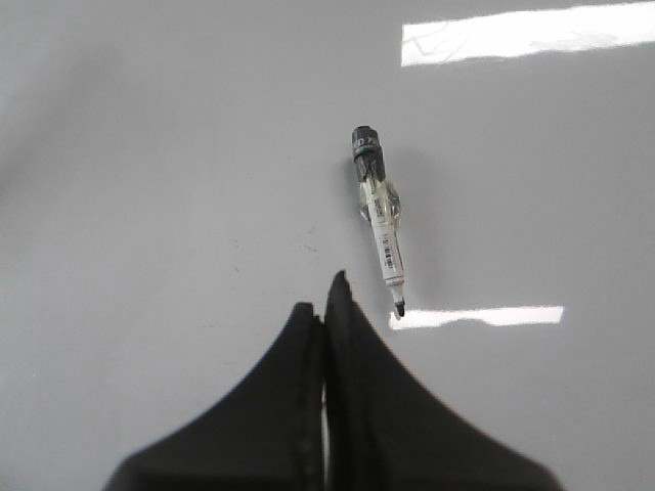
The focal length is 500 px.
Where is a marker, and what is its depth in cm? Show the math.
Position in the image: (379, 196)
Edge pixels: (369, 127), (392, 295)
Span in the image = √((392 - 369)² + (295 - 127)²) = 170 px
Actual span ≈ 12.0 cm
Distance = focal length × actual span / span in the image = 500 × 12.0 / 170 = 35.3 cm
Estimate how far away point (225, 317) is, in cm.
36.0
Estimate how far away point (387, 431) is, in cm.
6.3
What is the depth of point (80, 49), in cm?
42.4
